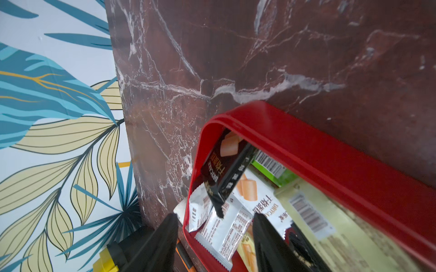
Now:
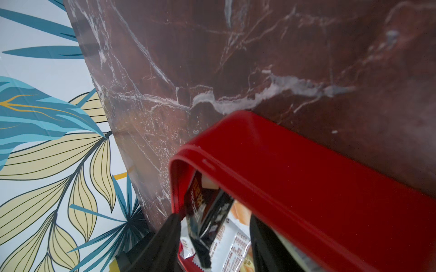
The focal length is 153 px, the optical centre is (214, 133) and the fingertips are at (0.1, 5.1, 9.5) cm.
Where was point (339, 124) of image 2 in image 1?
[332, 113]
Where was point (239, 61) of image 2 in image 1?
[260, 61]
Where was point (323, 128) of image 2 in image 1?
[320, 115]
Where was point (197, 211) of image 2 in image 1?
[216, 174]
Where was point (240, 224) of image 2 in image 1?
[244, 200]
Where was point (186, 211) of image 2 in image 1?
[204, 178]
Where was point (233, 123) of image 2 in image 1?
[251, 107]
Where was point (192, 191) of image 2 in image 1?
[210, 162]
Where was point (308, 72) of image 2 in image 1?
[313, 72]
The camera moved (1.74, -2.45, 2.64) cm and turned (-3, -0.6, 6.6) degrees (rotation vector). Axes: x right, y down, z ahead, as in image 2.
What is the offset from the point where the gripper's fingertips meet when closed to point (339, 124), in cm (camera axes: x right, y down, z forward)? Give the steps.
Same point in image 1: (332, 113)
Lens distortion: small
Corrected for the turn = (332, 113) rotated by (3, 0.6, -6.6) degrees = (332, 91)
Disparity in y = 91 - 124 = -33 px
Pixels from centre = 91 - 133 = -42 px
Depth = (focal length · move down - pixels from centre · move ahead) / disparity = (153 · (-2.45) - (-42) · 2.64) / (-33) = (-374.85 - (-110.88)) / (-33) = -263.97 / (-33) = 8.0 cm
Right of the camera = (x - centre x) · depth / focal length = (339 - 214) · 8.0 / 153 = 6.5 cm
Down from the camera = (y - centre y) · depth / focal length = (124 - 133) · 8.0 / 153 = -0.5 cm
From the fingertips = (right, down, depth) - fingertips = (6.5, -0.5, 8.0) - (0.1, 5.1, 9.5) = (6.4, -5.6, -1.5) cm
Between the fingers? no
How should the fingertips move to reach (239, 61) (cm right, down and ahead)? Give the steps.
Same point in image 1: (260, 61)
Lens distortion: small
Corrected for the turn = (260, 61) rotated by (3, 0.6, -6.6) degrees = (254, 46)
Disparity in x = 254 - 239 = 15 px
Pixels from centre = 254 - 214 = 40 px
Depth = (focal length · move right - pixels from centre · move ahead) / disparity = (153 · 1.74 - 40 · 2.64) / 15 = (266.22 - 105.6) / 15 = 160.62 / 15 = 10.7 cm
Right of the camera ≈ 1.8 cm
Down from the camera ≈ -4.7 cm
From the fingertips = (right, down, depth) - fingertips = (1.8, -4.7, 10.7) - (0.1, 5.1, 9.5) = (1.7, -9.8, 1.2) cm
Between the fingers? no
